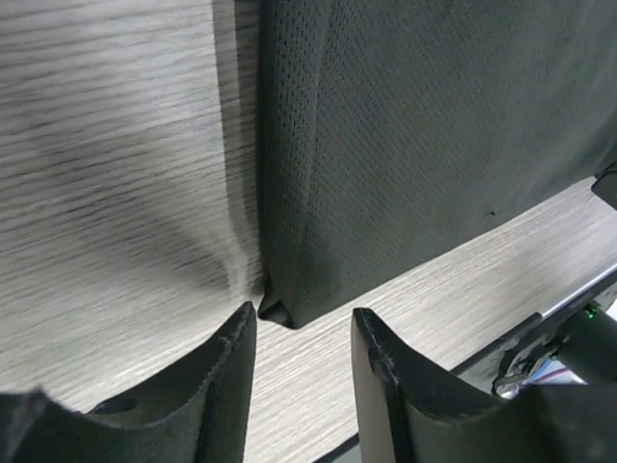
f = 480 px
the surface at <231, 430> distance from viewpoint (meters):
0.093
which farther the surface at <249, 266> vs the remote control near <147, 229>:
Not in frame.
